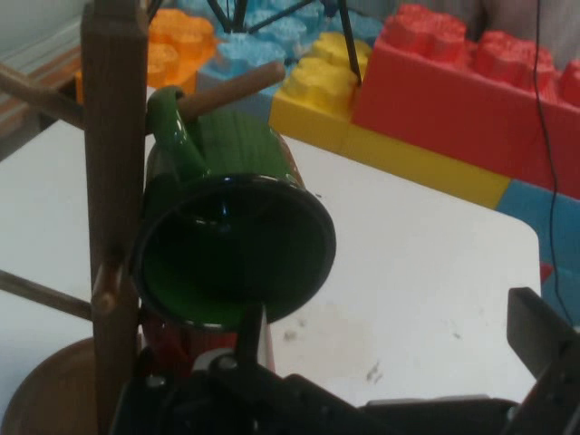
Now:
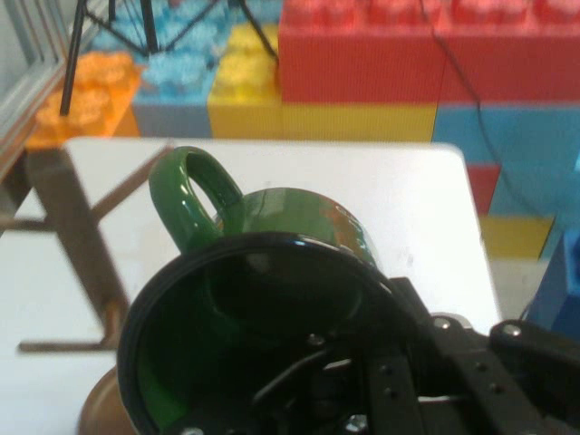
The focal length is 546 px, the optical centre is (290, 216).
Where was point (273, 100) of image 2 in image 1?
[342, 115]
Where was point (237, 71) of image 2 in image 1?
[316, 73]
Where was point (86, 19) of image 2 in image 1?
out of view
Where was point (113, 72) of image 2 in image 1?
[190, 35]
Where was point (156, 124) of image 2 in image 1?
hidden
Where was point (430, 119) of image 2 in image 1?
[498, 191]
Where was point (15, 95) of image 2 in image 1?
hidden
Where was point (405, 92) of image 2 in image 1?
[483, 153]
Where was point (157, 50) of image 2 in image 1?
[240, 28]
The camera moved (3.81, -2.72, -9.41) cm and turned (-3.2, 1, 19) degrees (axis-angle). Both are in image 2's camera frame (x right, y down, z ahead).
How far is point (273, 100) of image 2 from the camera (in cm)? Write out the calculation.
Match in image 1: (342, 115)
Lens distortion: small
Without the rotation = (342, 115) rotated by (3.2, -1, -19) degrees = (292, 74)
Parallax in y = 74 - 100 = -26 px
Pixels from centre = 74 - 216 = -142 px
Depth = (focal length * move down - pixels from centre * move ahead) / parallax = (546 * (-2.72) - (-142) * (-9.41)) / (-26) = (-1485.12 - 1336.22) / (-26) = -2821.34 / (-26) = 108.5 cm
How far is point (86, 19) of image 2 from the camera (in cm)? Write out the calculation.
Match in image 1: out of view, so can't triangulate
Estimated depth ~ 123.3 cm
